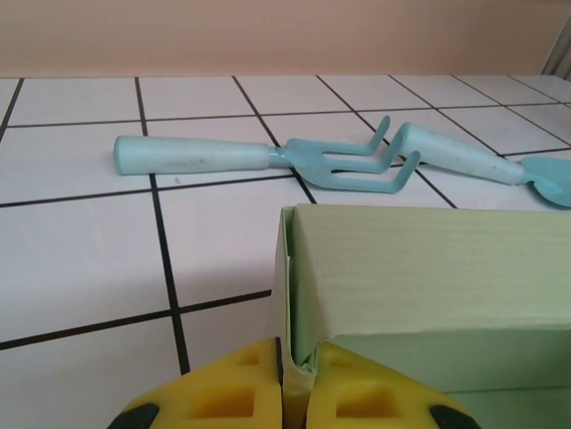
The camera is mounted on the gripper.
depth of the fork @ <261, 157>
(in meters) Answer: 0.275 meters
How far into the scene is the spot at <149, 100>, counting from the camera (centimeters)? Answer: 35.9 centimeters
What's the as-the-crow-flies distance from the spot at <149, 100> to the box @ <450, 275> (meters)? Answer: 0.339 meters
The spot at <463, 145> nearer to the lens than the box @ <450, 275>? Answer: no
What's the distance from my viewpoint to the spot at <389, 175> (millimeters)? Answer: 302 millimeters
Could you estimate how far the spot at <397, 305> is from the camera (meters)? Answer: 0.075 meters
